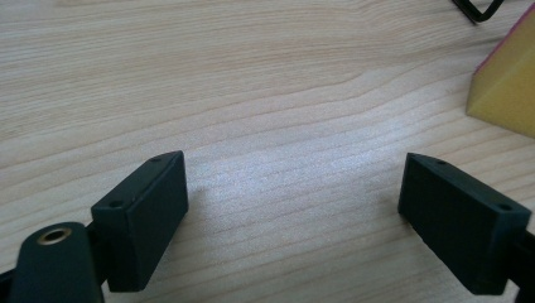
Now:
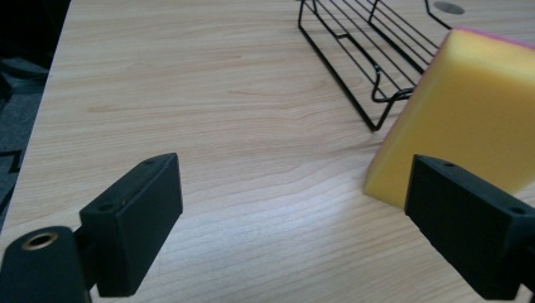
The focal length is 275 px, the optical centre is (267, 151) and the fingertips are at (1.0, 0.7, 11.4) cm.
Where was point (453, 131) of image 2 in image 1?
out of view
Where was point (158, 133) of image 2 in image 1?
[151, 32]
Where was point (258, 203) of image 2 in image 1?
[299, 129]
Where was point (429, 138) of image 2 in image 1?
out of view
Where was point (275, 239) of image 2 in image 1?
[329, 182]
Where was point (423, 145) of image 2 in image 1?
out of view
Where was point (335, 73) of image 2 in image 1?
out of view
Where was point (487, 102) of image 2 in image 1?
out of view
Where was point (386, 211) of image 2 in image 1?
[508, 142]
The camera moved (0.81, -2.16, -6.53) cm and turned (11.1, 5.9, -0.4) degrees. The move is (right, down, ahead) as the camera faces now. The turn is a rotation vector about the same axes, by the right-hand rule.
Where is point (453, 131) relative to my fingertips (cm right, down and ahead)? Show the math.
Same point in image 1: out of view, so can't triangulate
Depth by eye: about 13.8 cm
Right of the camera = (x - centre x) * depth / focal length = (453 - 267) * 13.8 / 275 = 9.3 cm
Down from the camera = (y - centre y) * depth / focal length = (131 - 151) * 13.8 / 275 = -1.0 cm
From the fingertips = (right, down, depth) - fingertips = (9.3, -1.0, 13.8) - (1.0, 0.7, 11.4) = (8.3, -1.7, 2.4) cm
Would the fingertips close on that exact spot? no
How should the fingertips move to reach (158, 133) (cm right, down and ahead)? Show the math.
Same point in image 1: (151, 32)
Lens distortion: small
Without the rotation = (151, 32) rotated by (-11.1, -5.9, 0.4) degrees = (125, 86)
Shift in y = 86 - 133 = -47 px
Pixels from centre = 86 - 151 = -65 px
Depth = (focal length * move down - pixels from centre * move ahead) / shift = (275 * (-2.16) - (-65) * (-6.53)) / (-47) = (-594 - 424.45) / (-47) = -1018.45 / (-47) = 21.7 cm
Right of the camera = (x - centre x) * depth / focal length = (158 - 267) * 21.7 / 275 = -8.6 cm
Down from the camera = (y - centre y) * depth / focal length = (133 - 151) * 21.7 / 275 = -1.4 cm
From the fingertips = (right, down, depth) - fingertips = (-8.6, -1.4, 21.7) - (1.0, 0.7, 11.4) = (-9.6, -2.1, 10.3) cm
Would the fingertips close on that exact spot? no
